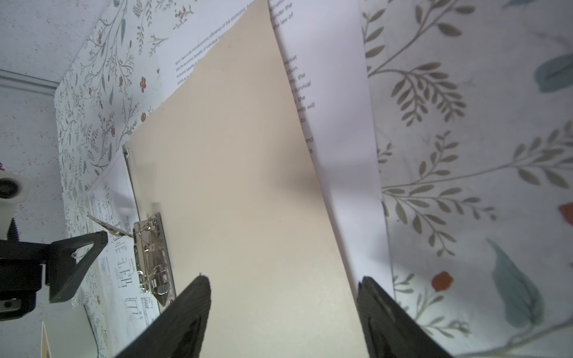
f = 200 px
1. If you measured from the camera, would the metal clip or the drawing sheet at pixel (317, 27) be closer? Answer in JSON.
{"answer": "drawing sheet"}
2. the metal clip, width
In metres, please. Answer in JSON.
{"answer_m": 0.037}
